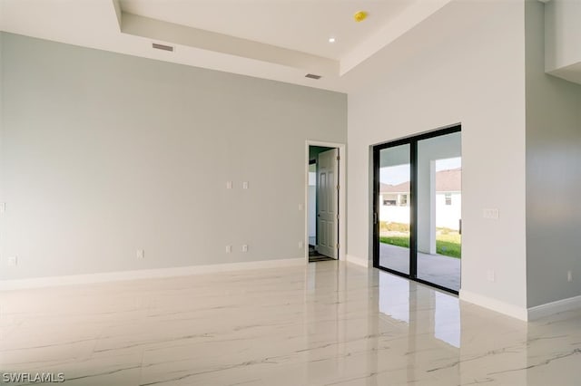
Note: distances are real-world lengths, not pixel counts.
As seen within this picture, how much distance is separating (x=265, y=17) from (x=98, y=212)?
147 inches

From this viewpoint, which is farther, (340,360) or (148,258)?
(148,258)

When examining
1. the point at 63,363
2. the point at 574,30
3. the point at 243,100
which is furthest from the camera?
the point at 243,100

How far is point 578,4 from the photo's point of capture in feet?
10.3

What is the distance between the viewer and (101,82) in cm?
455

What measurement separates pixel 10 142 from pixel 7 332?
2648mm

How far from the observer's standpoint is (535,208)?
331 centimetres

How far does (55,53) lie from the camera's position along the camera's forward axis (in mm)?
4312

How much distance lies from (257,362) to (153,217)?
329 cm

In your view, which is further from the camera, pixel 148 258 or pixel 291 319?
pixel 148 258

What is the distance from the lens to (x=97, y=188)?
4555 millimetres

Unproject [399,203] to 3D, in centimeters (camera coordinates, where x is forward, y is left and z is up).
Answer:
(518, -189, -18)

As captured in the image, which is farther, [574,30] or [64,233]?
[64,233]

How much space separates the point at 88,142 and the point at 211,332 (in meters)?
3.50

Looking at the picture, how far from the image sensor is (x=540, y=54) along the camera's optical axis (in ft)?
11.0

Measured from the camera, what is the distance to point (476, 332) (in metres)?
2.93

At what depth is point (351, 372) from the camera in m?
2.26

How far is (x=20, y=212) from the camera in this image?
13.6 ft

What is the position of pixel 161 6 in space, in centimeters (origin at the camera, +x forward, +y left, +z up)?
(377, 162, 234)

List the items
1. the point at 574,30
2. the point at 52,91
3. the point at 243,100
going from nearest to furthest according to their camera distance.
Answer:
the point at 574,30 < the point at 52,91 < the point at 243,100

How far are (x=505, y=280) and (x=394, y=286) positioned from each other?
1.43 metres

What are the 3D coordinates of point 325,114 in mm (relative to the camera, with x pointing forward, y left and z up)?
(6109, -711, 1598)

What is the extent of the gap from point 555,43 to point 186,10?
4.36 metres
